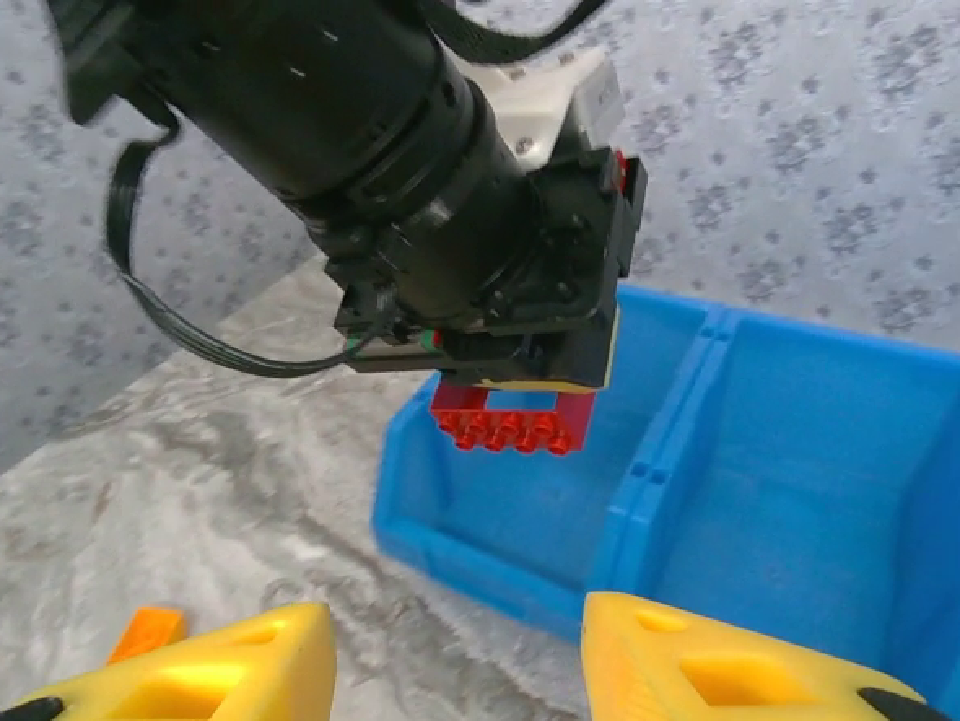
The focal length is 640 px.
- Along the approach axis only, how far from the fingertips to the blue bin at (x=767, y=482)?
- The blue bin at (x=767, y=482) is 0.314 m ahead.
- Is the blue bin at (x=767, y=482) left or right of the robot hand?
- Right!
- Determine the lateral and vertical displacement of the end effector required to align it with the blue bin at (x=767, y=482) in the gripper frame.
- The gripper should go 0.230 m right and 0.186 m down.
